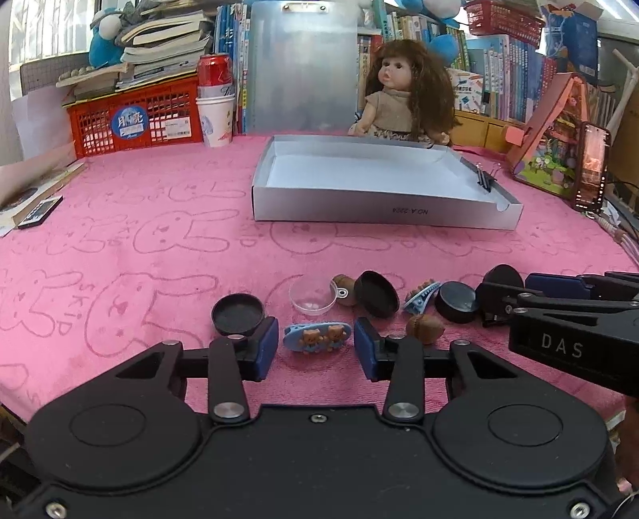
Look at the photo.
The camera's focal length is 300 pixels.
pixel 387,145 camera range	464 millimeters
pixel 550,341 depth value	88 millimeters
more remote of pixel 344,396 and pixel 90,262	pixel 90,262
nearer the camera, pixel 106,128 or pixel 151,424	pixel 151,424
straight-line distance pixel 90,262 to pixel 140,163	313 millimeters
